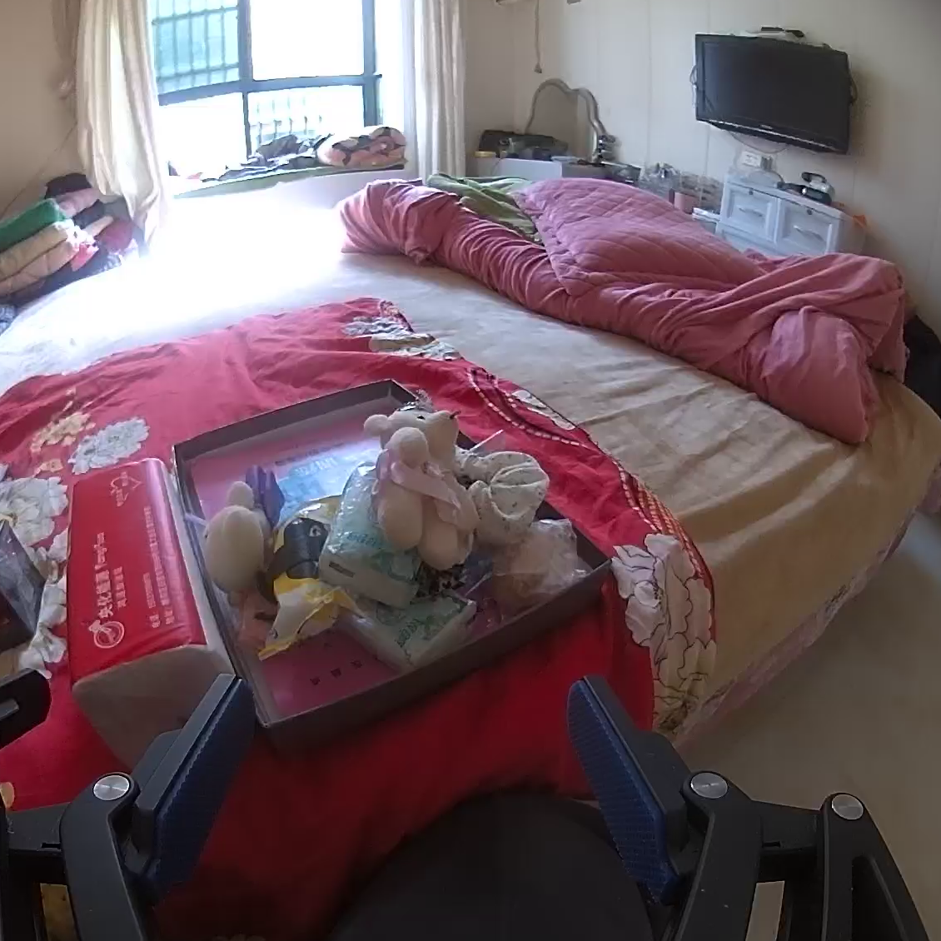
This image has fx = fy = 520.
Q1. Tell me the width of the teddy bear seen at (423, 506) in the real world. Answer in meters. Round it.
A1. 0.04 metres

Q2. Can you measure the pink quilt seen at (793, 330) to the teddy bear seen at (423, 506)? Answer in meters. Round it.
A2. 0.63 metres

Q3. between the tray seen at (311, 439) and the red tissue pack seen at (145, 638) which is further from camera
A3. the tray

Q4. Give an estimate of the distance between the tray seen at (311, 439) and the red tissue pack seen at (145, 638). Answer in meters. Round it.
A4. 0.29 metres

